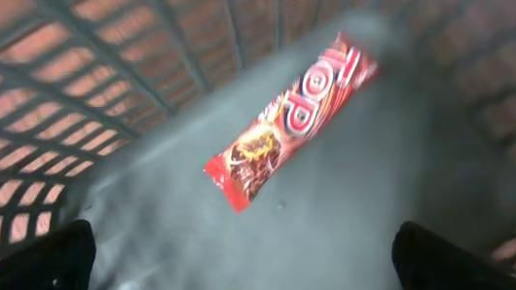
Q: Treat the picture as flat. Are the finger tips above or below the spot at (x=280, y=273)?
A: above
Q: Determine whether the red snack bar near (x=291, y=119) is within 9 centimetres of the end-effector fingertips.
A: no
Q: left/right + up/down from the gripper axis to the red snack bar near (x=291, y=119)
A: 4.2 centimetres right and 4.1 centimetres down
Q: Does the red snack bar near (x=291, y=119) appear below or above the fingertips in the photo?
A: above
